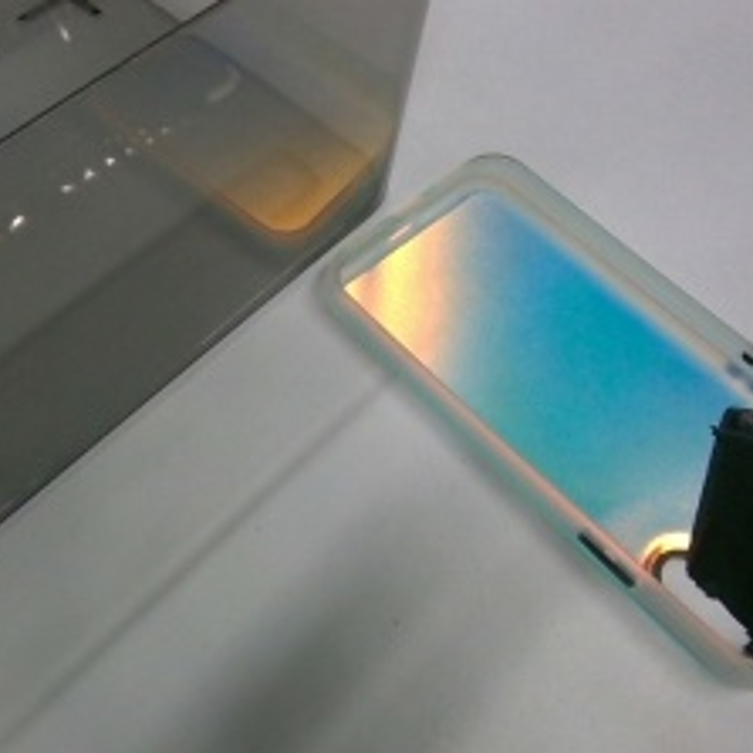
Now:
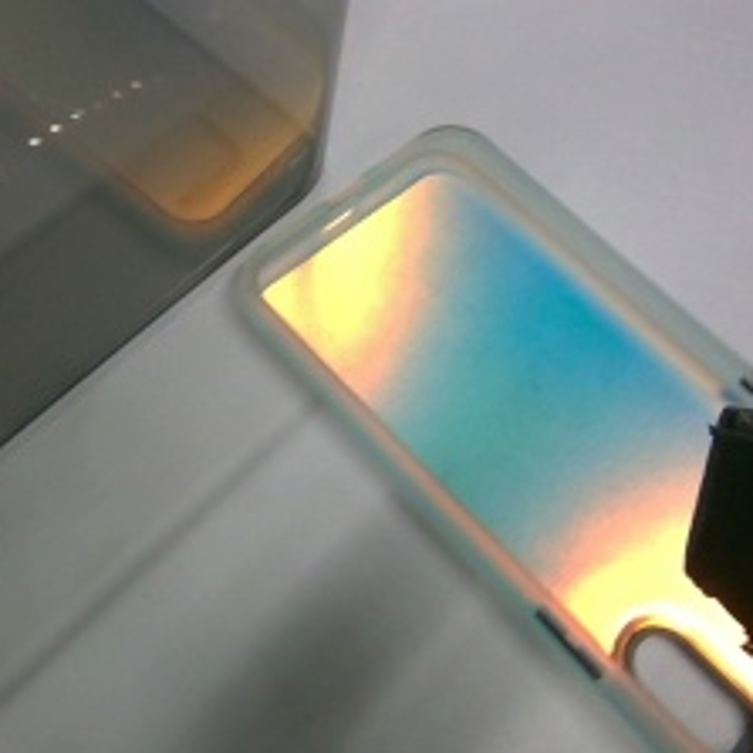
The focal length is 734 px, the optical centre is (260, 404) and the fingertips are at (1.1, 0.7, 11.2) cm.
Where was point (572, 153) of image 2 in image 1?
[593, 173]
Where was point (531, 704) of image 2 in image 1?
[576, 611]
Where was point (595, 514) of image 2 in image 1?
[625, 461]
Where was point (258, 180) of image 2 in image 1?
[335, 199]
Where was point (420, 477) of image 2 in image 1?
[481, 431]
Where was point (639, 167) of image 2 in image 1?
[651, 183]
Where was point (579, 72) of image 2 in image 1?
[597, 107]
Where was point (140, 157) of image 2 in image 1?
[238, 182]
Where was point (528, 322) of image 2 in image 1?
[562, 311]
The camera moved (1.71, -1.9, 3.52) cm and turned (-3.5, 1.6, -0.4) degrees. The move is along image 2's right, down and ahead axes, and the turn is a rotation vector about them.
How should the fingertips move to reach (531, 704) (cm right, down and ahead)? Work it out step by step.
Match in image 1: (576, 611)
Lens distortion: small
Without the rotation = (576, 611) rotated by (3.5, -1.6, 0.4) degrees = (546, 563)
Parallax in y = 563 - 704 = -141 px
Pixels from centre = 563 - 404 = 159 px
Depth = (focal length * move down - pixels from centre * move ahead) / parallax = (734 * (-1.9) - 159 * 3.52) / (-141) = (-1394.6 - 559.68) / (-141) = -1954.28 / (-141) = 13.9 cm
Right of the camera = (x - centre x) * depth / focal length = (531 - 260) * 13.9 / 734 = 5.1 cm
Down from the camera = (y - centre y) * depth / focal length = (704 - 404) * 13.9 / 734 = 5.7 cm
From the fingertips = (right, down, depth) - fingertips = (5.1, 5.7, 13.9) - (1.1, 0.7, 11.2) = (4.0, 5.0, 2.7) cm
Would the fingertips close on that exact spot? no
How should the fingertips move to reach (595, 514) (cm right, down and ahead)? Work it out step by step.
Match in image 1: (625, 461)
Lens distortion: small
Without the rotation = (625, 461) rotated by (3.5, -1.6, 0.4) degrees = (599, 418)
Parallax in y = 418 - 514 = -96 px
Pixels from centre = 418 - 404 = 14 px
Depth = (focal length * move down - pixels from centre * move ahead) / parallax = (734 * (-1.9) - 14 * 3.52) / (-96) = (-1394.6 - 49.28) / (-96) = -1443.88 / (-96) = 15.0 cm
Right of the camera = (x - centre x) * depth / focal length = (595 - 260) * 15.0 / 734 = 6.8 cm
Down from the camera = (y - centre y) * depth / focal length = (514 - 404) * 15.0 / 734 = 2.2 cm
From the fingertips = (right, down, depth) - fingertips = (6.8, 2.2, 15.0) - (1.1, 0.7, 11.2) = (5.7, 1.5, 3.8) cm
Would the fingertips close on that exact spot? no
